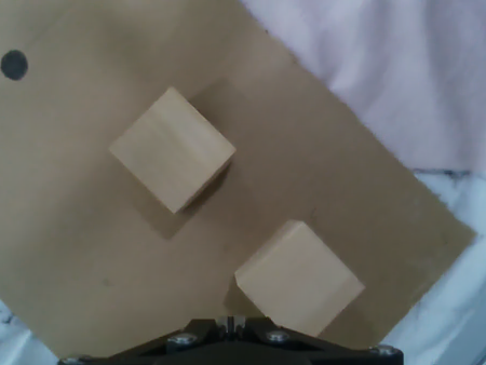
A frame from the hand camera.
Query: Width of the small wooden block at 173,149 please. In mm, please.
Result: 62 mm
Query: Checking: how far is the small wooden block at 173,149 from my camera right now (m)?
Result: 0.320 m
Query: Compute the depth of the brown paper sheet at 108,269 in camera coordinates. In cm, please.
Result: 37.4 cm
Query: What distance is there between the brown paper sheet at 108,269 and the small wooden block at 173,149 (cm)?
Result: 11.7 cm
